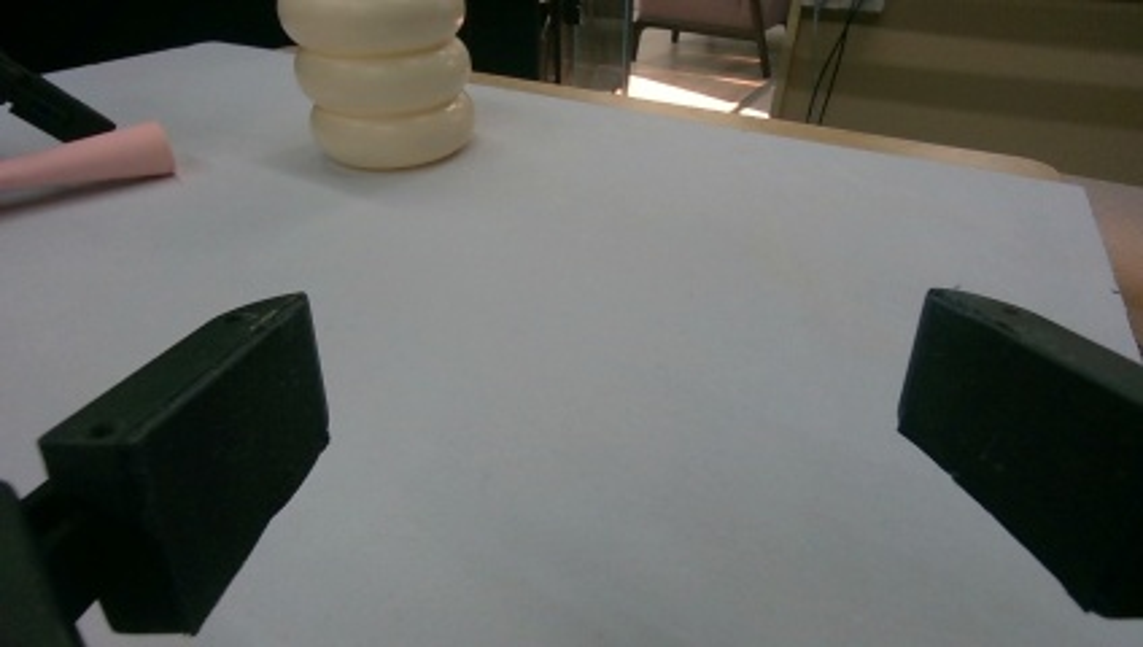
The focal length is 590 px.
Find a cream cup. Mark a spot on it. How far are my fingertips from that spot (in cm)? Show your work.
Where the fingertips would meet: pixel (617, 357), depth ~ 11.2 cm
Cream cup: pixel (384, 82), depth ~ 32.2 cm
Forward = object depth - fingertip depth = 32.2 - 11.2 = 21.0 cm
Right of the fingertips ~ -11.2 cm
Down from the fingertips ~ -13.9 cm
Straight-line distance = sqrt(forward**2 + right**2 + down**2) = sqrt(21.0**2 + (-11.2)**2 + (-13.9)**2) = 27.6 cm
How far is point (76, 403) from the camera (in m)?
0.198
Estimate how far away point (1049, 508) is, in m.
0.064
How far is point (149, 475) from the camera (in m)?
0.057
